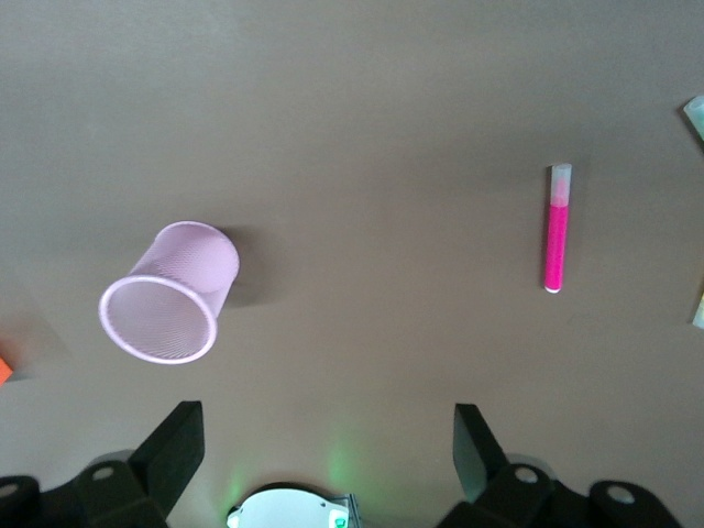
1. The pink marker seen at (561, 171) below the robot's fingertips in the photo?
no
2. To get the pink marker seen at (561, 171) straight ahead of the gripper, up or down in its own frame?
up
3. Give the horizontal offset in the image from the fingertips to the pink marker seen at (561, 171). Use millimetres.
right 187 mm
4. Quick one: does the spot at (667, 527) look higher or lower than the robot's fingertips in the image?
lower
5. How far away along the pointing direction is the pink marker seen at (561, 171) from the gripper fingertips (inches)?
about 8.3 in
